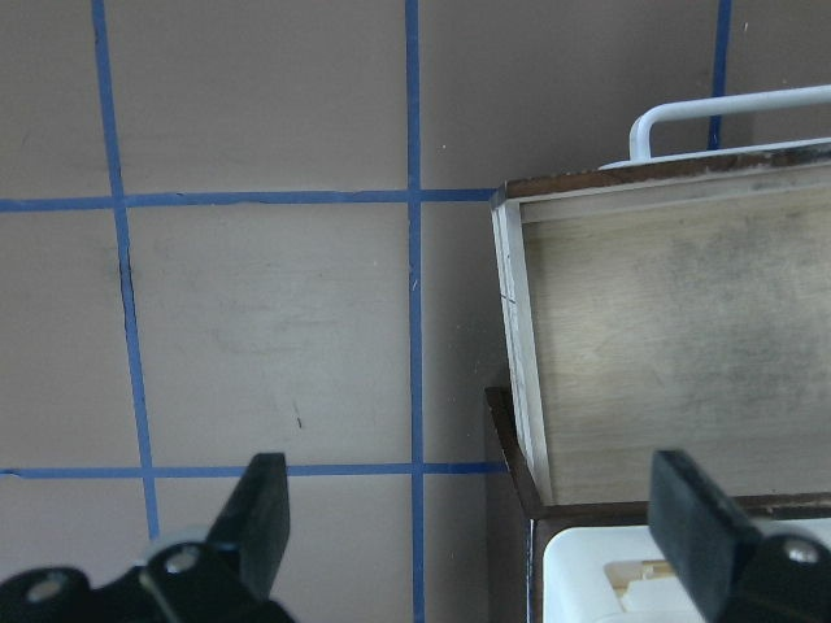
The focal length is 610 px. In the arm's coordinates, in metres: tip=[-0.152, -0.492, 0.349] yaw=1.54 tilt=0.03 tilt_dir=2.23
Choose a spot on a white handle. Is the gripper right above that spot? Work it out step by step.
White handle: pixel (809, 96)
Going straight down, the gripper lands at: (440, 277)
Offset right in the image ≈ 0.208 m
Offset up in the image ≈ 0.119 m
Image right, in the arm's axes = (cos(yaw), sin(yaw)) = (cos(1.54), sin(1.54)) = (0.031, 1.000)
Image up, in the arm's axes = (-sin(yaw), cos(yaw)) = (-1.000, 0.031)
Move = offset right × image right + offset up × image up = 0.208 × (0.031, 1.000) + 0.119 × (-1.000, 0.031) = (-0.113, 0.212) m
Goal = tip + move = (-0.152, -0.492) + (-0.113, 0.212) = (-0.265, -0.280) m
Distance to move = √((-0.113)² + 0.212²) = 0.240 m
Lined up (within 0.02 m)? 0.240 ≥ 0.02, so no
